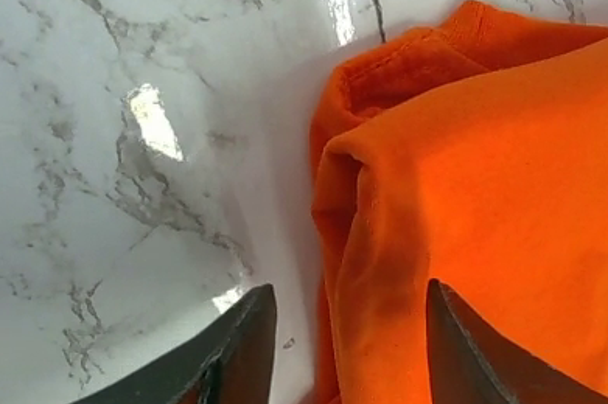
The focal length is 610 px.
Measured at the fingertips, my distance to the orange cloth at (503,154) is 5.6cm.
